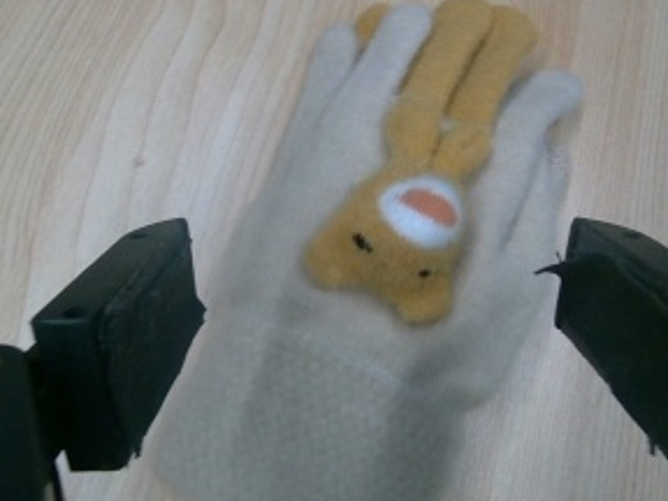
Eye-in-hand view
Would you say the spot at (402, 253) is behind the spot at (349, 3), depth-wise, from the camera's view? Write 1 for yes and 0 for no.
0
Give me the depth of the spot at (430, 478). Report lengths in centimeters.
~12.8 cm
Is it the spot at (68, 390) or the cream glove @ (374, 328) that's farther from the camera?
the cream glove @ (374, 328)
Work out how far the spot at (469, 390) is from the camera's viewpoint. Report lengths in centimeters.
~13.4 cm
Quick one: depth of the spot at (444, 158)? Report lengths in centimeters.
~14.9 cm
